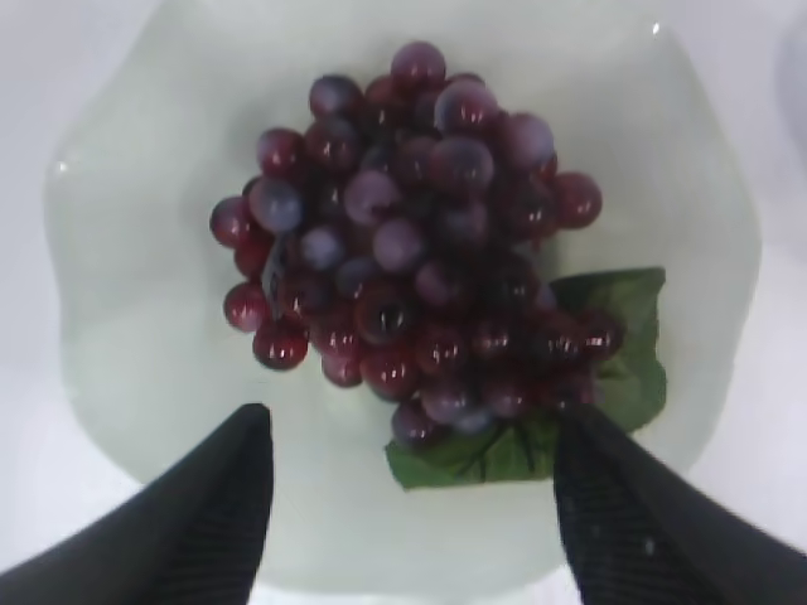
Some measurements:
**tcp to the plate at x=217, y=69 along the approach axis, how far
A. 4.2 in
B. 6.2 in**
A

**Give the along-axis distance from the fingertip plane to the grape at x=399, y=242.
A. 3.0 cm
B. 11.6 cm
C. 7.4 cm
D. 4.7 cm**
C

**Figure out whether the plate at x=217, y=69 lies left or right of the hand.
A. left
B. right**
A

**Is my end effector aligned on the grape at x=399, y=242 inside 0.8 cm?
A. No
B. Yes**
A

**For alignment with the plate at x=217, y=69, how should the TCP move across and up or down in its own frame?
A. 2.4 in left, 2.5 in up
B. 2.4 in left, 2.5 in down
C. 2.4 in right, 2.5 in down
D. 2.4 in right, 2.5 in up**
A

